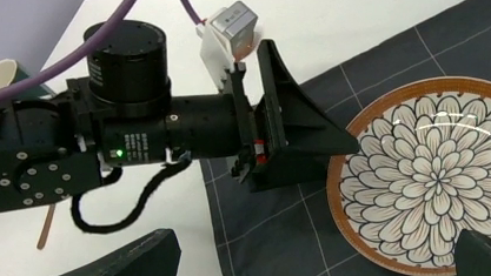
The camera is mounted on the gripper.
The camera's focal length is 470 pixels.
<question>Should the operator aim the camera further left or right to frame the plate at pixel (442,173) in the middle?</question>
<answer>Right.</answer>
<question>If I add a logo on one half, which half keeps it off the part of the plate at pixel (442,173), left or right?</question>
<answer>Left.</answer>
